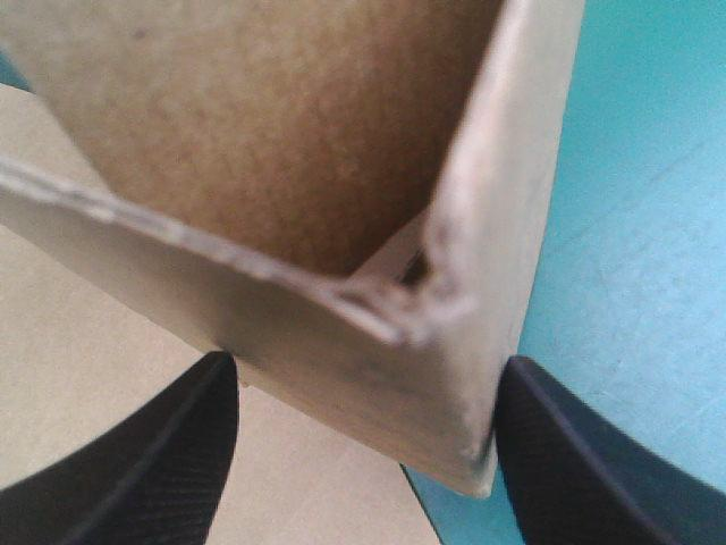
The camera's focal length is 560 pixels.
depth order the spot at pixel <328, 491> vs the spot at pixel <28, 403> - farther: the spot at pixel <28, 403>
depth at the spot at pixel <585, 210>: 227 millimetres
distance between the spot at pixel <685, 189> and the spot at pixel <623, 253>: 34 millimetres
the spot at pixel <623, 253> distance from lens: 218 millimetres
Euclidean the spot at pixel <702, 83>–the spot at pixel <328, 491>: 222 millimetres
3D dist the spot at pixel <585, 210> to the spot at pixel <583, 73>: 64 millimetres
